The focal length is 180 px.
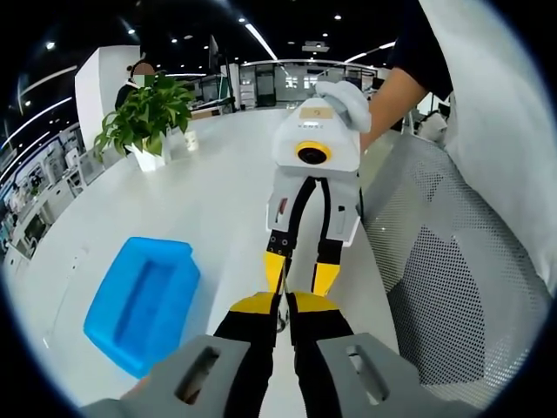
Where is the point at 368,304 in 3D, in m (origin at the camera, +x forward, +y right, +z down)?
(0.174, 0.099, 0.107)

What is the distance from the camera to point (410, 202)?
0.722 feet

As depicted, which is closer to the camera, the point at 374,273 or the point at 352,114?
the point at 352,114

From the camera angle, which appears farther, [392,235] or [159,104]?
[159,104]

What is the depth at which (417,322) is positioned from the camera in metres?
0.141

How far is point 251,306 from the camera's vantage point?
0.091 meters

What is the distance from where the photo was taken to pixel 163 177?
1.563 feet

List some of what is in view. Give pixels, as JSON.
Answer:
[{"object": "blue container", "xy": [114, 335]}]

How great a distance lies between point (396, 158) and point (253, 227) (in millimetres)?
259

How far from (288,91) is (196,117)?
3.587m

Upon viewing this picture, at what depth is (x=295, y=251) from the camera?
0.809 ft

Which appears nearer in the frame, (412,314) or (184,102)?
(412,314)

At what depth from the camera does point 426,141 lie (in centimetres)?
19.2

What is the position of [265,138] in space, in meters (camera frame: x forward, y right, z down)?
(0.684, -0.067, -0.281)

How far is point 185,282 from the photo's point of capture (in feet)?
0.583

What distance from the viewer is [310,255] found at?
239mm

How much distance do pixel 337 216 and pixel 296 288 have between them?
9.9cm

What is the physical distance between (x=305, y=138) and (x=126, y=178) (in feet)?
2.486
